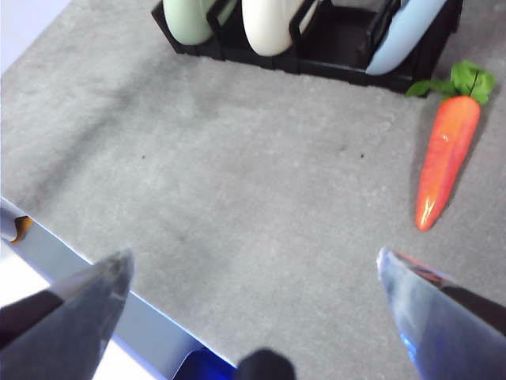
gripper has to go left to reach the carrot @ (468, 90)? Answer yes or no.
no
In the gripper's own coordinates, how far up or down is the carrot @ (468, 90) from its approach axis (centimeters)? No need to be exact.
3 up
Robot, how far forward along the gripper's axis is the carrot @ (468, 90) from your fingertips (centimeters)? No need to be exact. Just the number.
26
